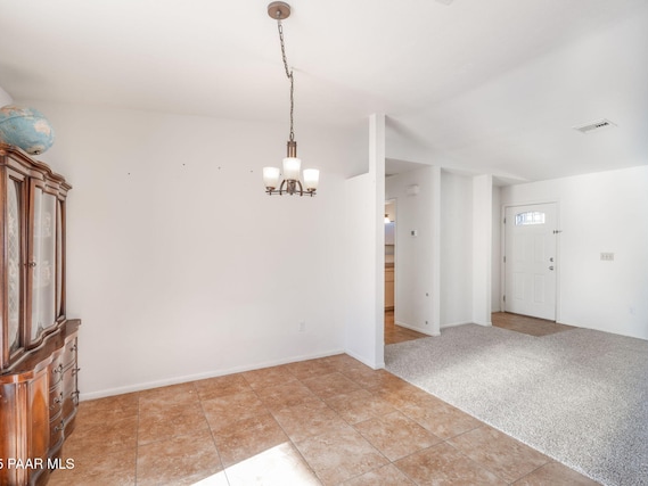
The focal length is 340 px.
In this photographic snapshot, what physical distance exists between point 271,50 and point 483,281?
16.3ft

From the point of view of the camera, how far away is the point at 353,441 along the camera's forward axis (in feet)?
8.07

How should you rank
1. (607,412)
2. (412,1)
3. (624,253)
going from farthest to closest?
(624,253) → (607,412) → (412,1)

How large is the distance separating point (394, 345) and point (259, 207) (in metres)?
2.60

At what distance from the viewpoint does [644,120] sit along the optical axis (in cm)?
354

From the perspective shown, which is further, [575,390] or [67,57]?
[575,390]

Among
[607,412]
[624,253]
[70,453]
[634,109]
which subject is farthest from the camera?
[624,253]

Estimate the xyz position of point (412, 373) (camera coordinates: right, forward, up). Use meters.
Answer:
(0.96, 3.65, -1.42)

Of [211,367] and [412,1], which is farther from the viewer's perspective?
[211,367]

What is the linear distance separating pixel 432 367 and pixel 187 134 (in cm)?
370

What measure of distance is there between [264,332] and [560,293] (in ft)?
16.9

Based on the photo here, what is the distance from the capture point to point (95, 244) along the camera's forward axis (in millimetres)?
3229

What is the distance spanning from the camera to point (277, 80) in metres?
2.91

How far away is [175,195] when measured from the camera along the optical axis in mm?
3522

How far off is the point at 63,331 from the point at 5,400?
0.91 metres

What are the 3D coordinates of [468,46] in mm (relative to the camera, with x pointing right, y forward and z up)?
(1055, 2457, 1435)

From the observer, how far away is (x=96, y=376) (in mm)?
3234

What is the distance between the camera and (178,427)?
8.79 ft

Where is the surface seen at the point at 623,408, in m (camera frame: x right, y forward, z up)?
(2.57, 2.89, -1.42)

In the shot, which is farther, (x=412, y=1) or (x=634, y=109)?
(x=634, y=109)

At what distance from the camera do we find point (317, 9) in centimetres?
202

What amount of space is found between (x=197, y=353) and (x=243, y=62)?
2.86 metres

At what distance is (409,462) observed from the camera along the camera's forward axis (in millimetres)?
2214
